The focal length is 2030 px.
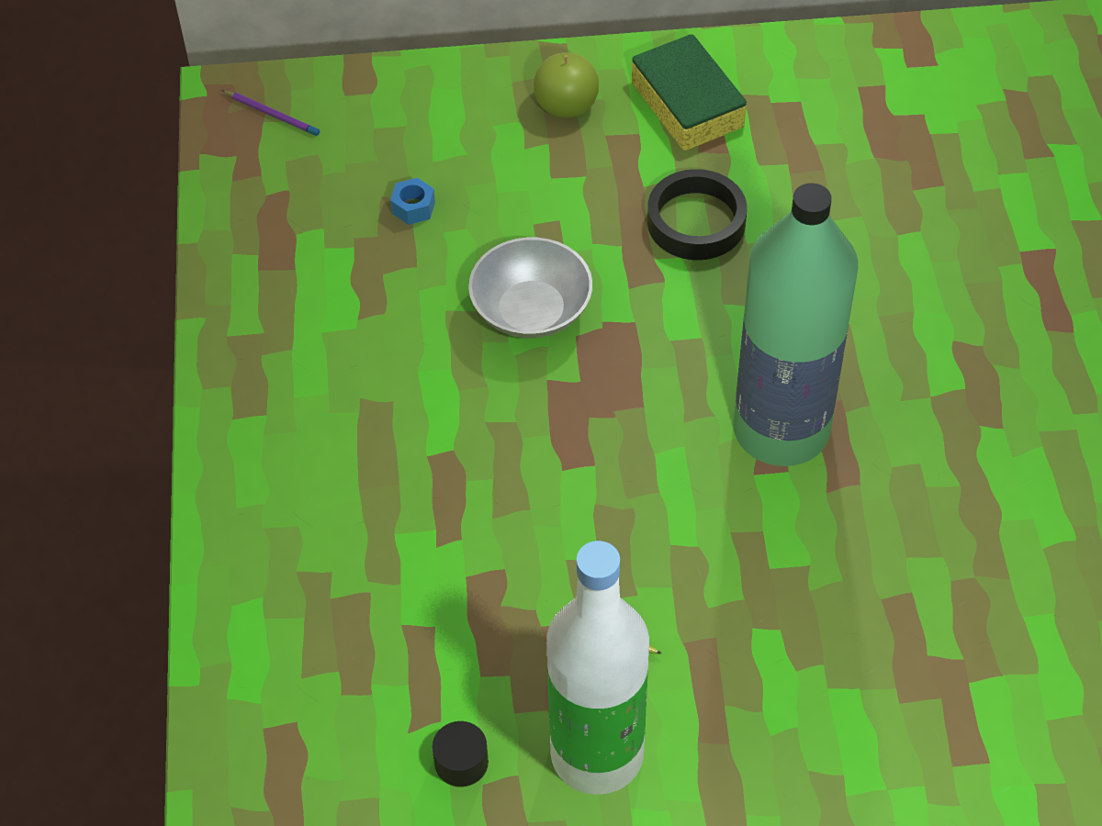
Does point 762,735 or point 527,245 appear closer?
point 762,735

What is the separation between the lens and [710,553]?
1.763 metres

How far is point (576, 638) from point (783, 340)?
0.346 m

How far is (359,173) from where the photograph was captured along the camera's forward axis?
2026mm

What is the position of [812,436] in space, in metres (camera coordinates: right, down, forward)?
(0.229, 0.021, 1.786)

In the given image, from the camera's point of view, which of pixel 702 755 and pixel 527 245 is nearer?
pixel 702 755

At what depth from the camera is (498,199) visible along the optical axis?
6.572 feet

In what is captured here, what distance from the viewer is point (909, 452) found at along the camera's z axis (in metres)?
1.822

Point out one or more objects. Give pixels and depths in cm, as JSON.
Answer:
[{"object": "bottle", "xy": [794, 332], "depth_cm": 165.7}]

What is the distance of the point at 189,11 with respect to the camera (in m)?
2.214

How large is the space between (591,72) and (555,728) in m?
0.739

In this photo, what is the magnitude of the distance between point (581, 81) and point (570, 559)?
1.723 feet

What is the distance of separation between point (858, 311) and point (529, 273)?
313 mm

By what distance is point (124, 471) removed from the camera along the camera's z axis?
2668mm

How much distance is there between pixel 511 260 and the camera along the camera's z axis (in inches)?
76.11

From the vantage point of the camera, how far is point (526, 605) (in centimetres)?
173.7

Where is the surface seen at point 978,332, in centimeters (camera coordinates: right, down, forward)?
(39.9, -7.5, 189.8)
